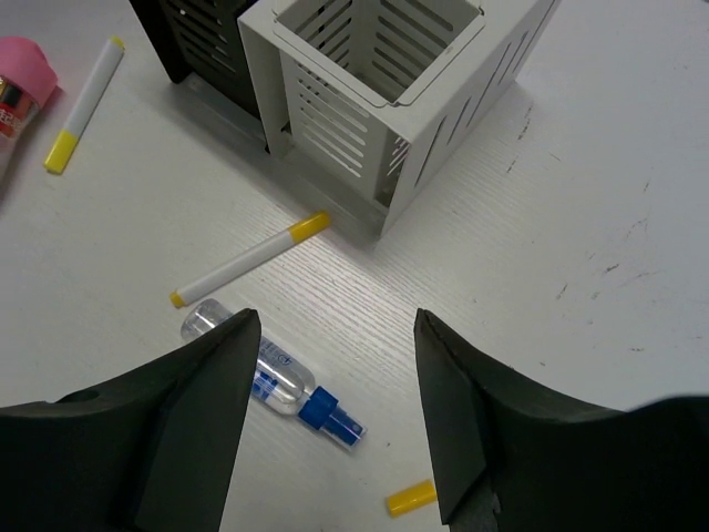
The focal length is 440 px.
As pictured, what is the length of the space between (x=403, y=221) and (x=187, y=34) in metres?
0.194

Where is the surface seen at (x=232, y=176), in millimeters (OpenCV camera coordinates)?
(-93, -73, 328)

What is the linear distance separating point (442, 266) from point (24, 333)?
0.958ft

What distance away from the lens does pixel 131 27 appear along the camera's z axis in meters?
0.362

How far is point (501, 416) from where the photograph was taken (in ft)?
0.219

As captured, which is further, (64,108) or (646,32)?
(646,32)

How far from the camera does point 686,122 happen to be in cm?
36.1

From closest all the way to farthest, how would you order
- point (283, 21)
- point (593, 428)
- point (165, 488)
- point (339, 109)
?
point (593, 428)
point (165, 488)
point (283, 21)
point (339, 109)

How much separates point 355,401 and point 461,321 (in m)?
0.092

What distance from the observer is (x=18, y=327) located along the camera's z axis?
0.956 ft

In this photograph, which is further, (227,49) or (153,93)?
(153,93)

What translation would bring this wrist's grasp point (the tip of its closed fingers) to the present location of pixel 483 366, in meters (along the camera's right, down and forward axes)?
(0.035, 0.004, -0.054)

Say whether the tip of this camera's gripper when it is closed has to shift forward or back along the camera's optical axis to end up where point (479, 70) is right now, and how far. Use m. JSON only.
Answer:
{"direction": "forward", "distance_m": 0.064}

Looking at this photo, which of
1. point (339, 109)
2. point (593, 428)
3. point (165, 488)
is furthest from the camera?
point (339, 109)

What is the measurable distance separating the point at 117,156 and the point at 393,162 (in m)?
0.221

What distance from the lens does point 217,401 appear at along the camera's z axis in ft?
0.346

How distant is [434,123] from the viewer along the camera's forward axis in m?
0.210

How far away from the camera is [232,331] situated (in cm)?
12.0

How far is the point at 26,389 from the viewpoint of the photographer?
11.05 inches

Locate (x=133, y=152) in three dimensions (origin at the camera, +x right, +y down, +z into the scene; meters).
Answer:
(-0.170, -0.092, 0.331)

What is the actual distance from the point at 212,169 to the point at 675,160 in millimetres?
371

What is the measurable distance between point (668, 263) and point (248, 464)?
33.5cm

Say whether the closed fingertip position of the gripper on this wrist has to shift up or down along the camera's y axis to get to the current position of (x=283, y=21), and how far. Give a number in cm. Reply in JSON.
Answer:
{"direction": "up", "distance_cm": 14.3}

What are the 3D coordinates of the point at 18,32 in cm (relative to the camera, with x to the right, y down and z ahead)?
(-27.8, -19.8, 35.6)

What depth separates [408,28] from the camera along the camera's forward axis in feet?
0.853

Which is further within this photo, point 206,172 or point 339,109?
point 206,172

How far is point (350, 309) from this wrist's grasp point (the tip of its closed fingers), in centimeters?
15.5
